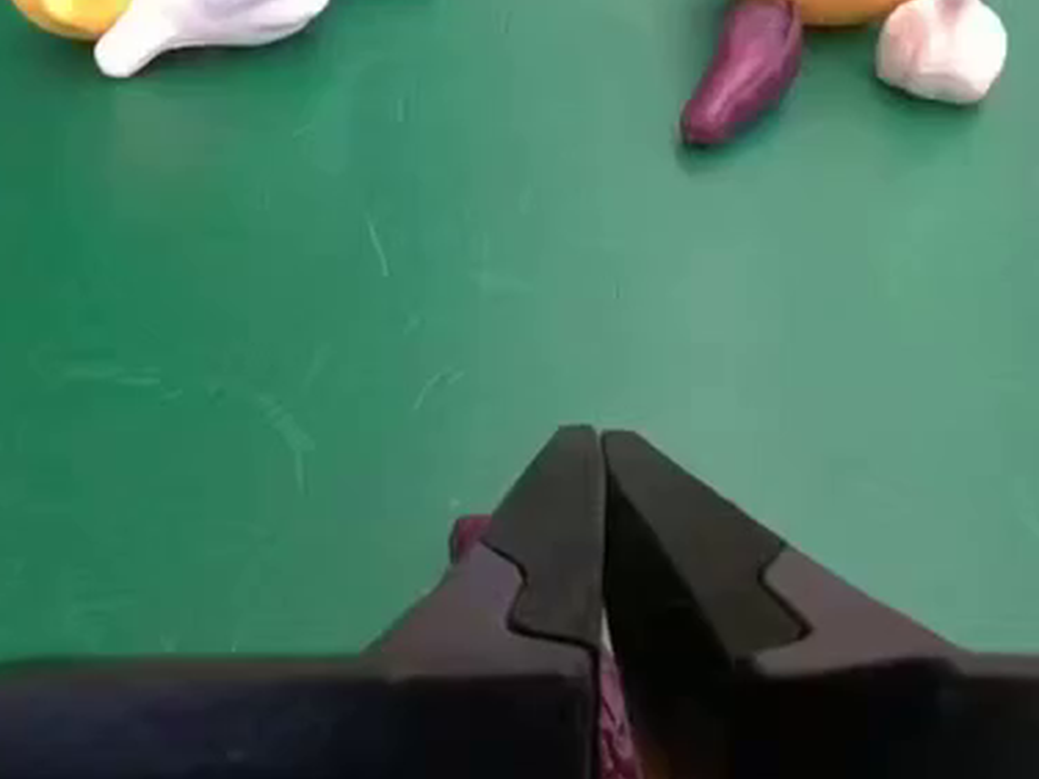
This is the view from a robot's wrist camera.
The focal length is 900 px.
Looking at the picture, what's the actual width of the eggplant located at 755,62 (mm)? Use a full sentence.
To grasp the eggplant located at 755,62, the gripper must open about 22 mm.
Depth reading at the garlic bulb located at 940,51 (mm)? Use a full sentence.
The picture puts the garlic bulb located at 940,51 at a depth of 251 mm.
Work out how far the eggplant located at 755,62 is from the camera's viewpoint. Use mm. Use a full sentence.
From where the picture was taken, the eggplant located at 755,62 is about 250 mm away.
